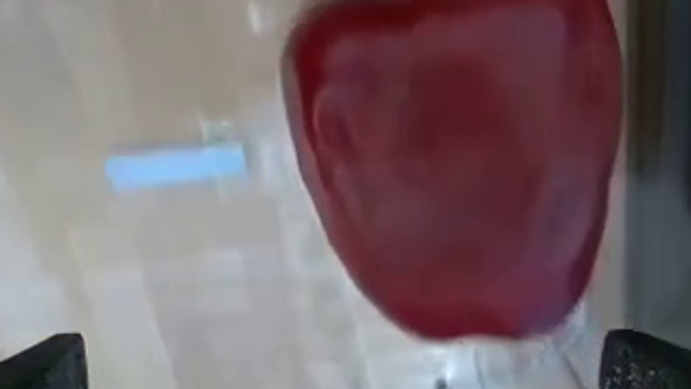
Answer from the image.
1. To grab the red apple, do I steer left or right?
Right, I think.
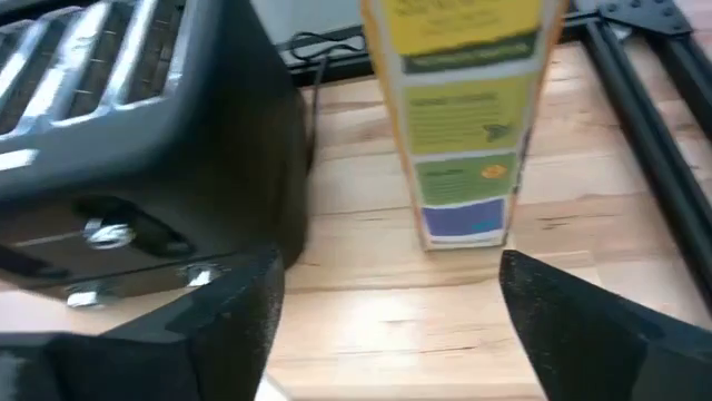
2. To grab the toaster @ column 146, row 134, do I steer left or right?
Left, I think.
